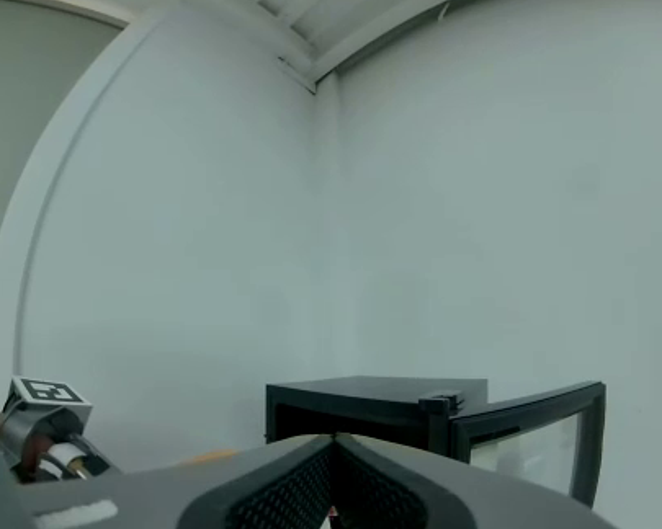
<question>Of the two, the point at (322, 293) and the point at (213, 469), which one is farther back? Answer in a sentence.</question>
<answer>The point at (322, 293) sits farther back.</answer>
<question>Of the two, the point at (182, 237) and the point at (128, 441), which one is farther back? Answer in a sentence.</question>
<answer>The point at (182, 237) sits farther back.</answer>
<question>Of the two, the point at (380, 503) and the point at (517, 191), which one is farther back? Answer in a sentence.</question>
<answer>The point at (517, 191) sits farther back.</answer>
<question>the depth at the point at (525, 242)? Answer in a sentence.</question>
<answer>I'd estimate 0.600 metres.</answer>
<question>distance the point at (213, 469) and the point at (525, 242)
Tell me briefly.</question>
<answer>Estimated: 0.810 metres.</answer>
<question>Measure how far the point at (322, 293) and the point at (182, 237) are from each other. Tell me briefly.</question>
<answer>Around 0.536 metres.</answer>
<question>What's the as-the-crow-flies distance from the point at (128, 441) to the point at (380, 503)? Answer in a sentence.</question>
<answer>The distance is about 0.698 metres.</answer>
